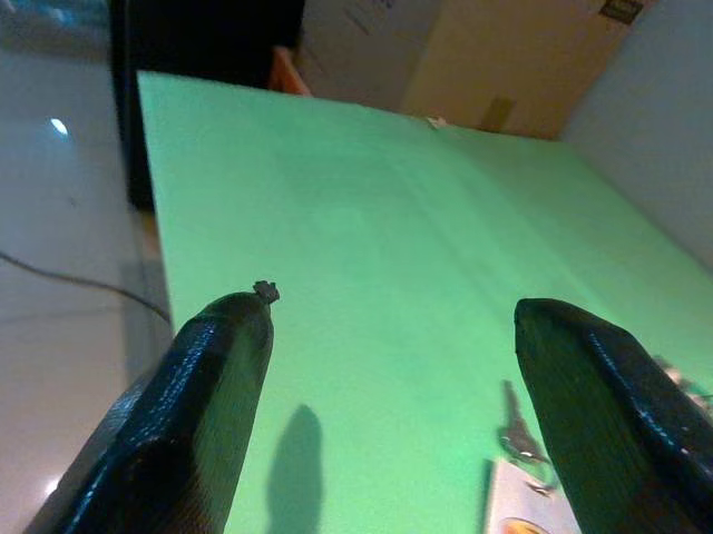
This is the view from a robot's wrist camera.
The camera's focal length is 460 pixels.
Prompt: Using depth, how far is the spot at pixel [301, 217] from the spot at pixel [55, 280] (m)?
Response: Approximately 0.713 metres.

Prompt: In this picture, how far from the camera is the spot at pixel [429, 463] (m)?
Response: 0.227 metres or so.

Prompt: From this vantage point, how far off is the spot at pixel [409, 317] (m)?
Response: It's roughly 0.300 metres from the lens.

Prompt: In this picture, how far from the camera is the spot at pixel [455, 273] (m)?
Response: The camera is 0.355 metres from the spot at pixel [455, 273].

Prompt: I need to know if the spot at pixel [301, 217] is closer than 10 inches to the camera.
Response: Nope

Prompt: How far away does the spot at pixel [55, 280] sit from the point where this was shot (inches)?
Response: 32.3 inches, roughly.

